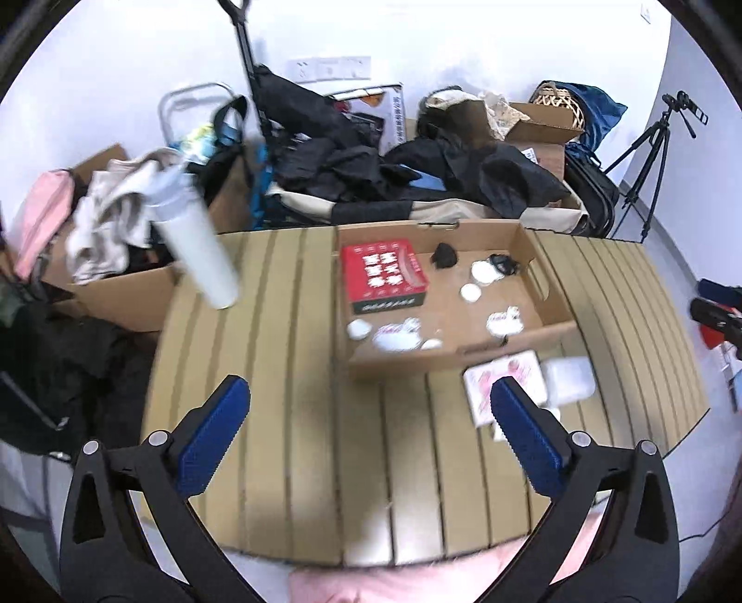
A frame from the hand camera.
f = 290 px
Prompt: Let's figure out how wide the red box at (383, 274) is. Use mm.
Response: 108 mm

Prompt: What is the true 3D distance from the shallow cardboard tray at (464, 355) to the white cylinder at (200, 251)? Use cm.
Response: 34.5 cm

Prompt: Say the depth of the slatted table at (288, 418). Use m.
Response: 0.315 m

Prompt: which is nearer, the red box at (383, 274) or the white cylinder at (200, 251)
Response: the white cylinder

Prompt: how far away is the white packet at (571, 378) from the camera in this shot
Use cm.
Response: 29.9 cm

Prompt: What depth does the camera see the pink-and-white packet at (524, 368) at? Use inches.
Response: 12.4 in

